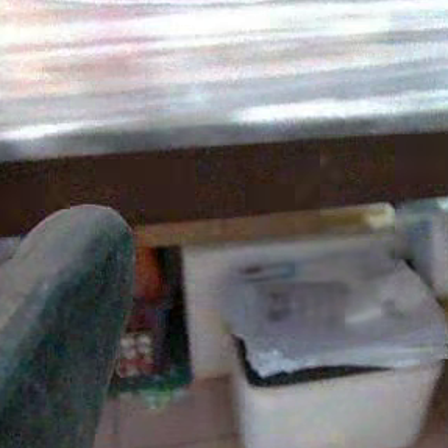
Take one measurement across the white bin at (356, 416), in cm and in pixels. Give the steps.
Actual span: about 29.5 cm
Opposite edges: (236, 410), (423, 420)
Span in the image = sqrt((423 - 236)^2 + (420 - 410)^2) = 187 px
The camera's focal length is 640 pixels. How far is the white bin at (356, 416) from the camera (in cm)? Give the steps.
Depth = focal length * actual span / span in the image = 640 * 29.5 / 187 = 101.0 cm
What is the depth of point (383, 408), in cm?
95.3
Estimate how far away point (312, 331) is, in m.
0.90
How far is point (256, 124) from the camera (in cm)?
40.9
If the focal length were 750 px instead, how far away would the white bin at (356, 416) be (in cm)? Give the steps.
Depth = focal length * actual span / span in the image = 750 * 29.5 / 187 = 118.3 cm
